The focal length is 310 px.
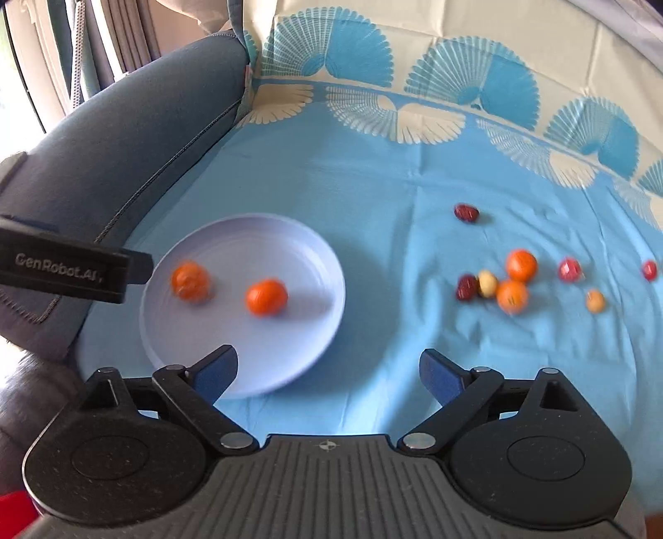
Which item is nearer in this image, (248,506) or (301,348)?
(248,506)

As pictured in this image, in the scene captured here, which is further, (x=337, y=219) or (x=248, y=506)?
(x=337, y=219)

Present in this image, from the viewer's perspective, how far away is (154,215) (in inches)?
14.29

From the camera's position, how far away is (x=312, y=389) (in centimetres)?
24.4

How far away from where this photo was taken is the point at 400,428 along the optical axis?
0.711ft

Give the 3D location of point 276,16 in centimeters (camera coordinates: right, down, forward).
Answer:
(-10.0, -49.5, 42.7)

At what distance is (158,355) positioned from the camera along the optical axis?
0.769ft

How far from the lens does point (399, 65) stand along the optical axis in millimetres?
466

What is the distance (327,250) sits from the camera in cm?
29.6

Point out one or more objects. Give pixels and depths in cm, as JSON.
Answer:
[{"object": "pale lilac plate", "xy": [257, 240], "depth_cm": 32.1}, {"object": "blue-grey sofa armrest", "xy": [124, 137], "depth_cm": 30.2}]

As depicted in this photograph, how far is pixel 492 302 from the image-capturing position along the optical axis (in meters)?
0.284

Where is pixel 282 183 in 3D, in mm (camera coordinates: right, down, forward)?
(-62, -125, 395)

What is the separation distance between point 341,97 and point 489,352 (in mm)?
514

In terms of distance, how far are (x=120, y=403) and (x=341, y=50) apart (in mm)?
617

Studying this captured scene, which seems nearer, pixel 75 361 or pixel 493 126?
pixel 75 361

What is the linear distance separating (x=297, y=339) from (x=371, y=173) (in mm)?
257

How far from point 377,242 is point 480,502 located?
0.311 metres

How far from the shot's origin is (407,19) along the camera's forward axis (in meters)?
0.398
